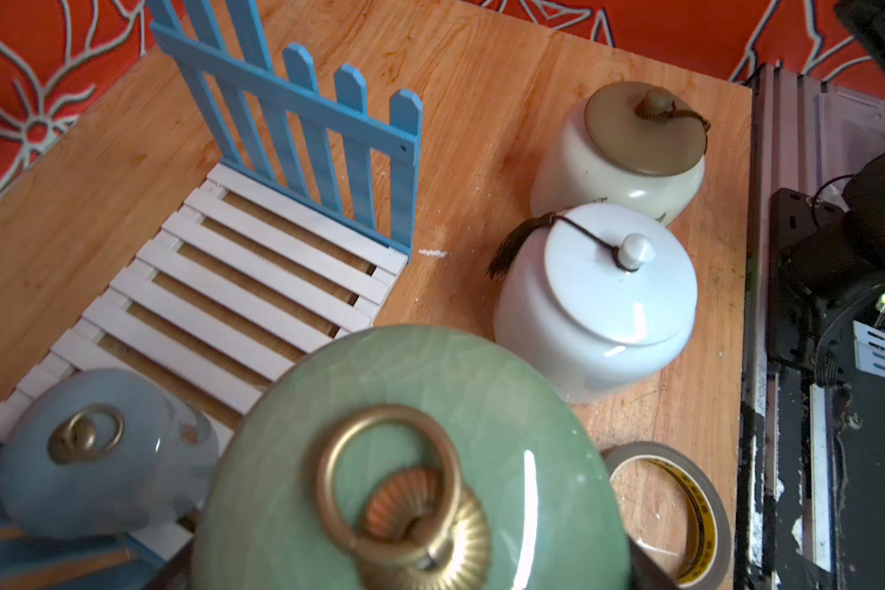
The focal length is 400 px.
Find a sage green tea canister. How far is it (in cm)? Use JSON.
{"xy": [406, 506], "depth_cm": 6.6}
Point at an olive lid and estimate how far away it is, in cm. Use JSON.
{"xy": [630, 147], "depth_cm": 31.5}
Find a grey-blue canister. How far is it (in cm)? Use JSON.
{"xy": [101, 458], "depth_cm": 20.1}
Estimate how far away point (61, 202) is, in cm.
39.2
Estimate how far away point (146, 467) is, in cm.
20.8
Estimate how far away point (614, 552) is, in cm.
7.5
